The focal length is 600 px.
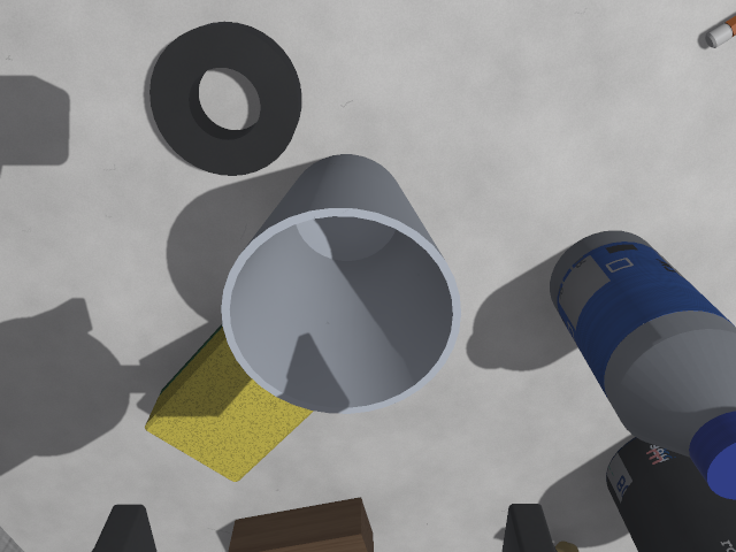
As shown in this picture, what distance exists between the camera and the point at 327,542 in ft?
1.27

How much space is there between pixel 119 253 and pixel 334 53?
6.15 inches

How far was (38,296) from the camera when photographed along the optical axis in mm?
337

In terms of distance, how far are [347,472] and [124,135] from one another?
9.78 inches

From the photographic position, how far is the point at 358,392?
0.24 meters

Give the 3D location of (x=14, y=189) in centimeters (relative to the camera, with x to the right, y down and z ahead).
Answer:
(-18.1, -4.4, 30.9)

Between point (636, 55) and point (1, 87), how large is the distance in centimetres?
30.0

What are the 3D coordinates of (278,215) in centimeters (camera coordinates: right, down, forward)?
(-3.2, -2.1, 21.4)

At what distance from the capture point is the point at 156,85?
0.880 feet

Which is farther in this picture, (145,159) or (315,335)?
(145,159)

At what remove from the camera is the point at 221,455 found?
347 millimetres

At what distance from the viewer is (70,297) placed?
0.34 m

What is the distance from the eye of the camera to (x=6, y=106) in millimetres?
290

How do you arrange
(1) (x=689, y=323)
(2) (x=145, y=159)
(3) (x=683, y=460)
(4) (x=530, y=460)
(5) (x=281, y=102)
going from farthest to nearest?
(4) (x=530, y=460) > (3) (x=683, y=460) > (2) (x=145, y=159) > (5) (x=281, y=102) > (1) (x=689, y=323)

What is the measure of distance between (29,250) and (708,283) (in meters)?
0.37

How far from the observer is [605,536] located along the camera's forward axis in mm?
433

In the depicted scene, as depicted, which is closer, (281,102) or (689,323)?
(689,323)
